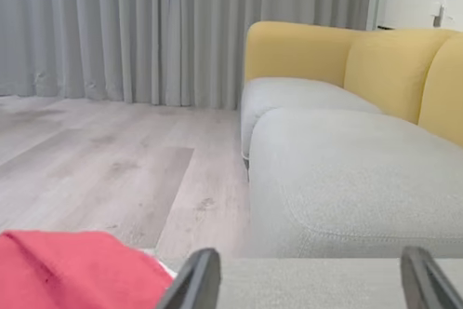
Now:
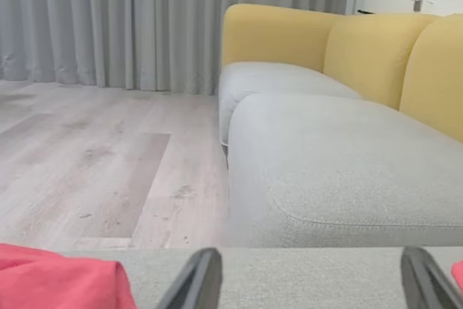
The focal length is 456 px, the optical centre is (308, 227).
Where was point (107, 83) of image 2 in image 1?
[134, 99]
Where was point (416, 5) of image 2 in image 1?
[435, 20]
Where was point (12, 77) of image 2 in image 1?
[44, 93]
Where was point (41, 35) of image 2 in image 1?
[72, 53]
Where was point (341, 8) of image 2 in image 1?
[362, 24]
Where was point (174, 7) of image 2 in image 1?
[199, 25]
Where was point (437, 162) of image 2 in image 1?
[453, 176]
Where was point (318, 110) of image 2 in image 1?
[337, 124]
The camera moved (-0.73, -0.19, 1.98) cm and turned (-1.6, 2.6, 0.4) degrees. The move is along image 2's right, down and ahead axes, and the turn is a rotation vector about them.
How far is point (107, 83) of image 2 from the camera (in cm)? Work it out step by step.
Match in image 1: (134, 99)
Lens distortion: small
Corrected for the turn = (134, 99) rotated by (1.6, -2.6, -0.4) degrees = (107, 84)
Parallax in y = 84 - 83 = 1 px, too small to triangulate
Estimated depth ≈ 331.8 cm
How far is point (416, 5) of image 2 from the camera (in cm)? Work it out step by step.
Match in image 1: (435, 20)
Lens distortion: small
Corrected for the turn = (435, 20) rotated by (1.6, -2.6, -0.4) degrees = (413, 6)
Parallax in x = 413 - 416 = -3 px, too small to triangulate
Estimated depth ≈ 224.9 cm
